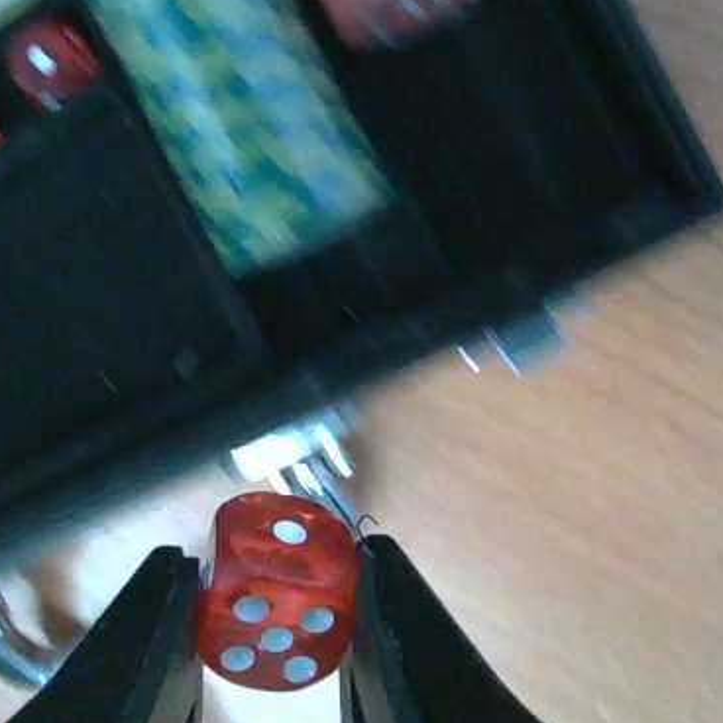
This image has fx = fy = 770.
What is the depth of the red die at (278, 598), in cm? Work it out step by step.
Actual span ~ 2.1 cm
Opposite edges: (263, 688), (295, 498)
Apparent span = sqrt((295 - 263)**2 + (688 - 498)**2) = 193 px
Depth = focal length * actual span / apparent span = 770 * 2.1 / 193 = 8.4 cm
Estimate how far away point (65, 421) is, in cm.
19.5
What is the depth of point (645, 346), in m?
0.182
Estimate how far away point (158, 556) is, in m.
0.083
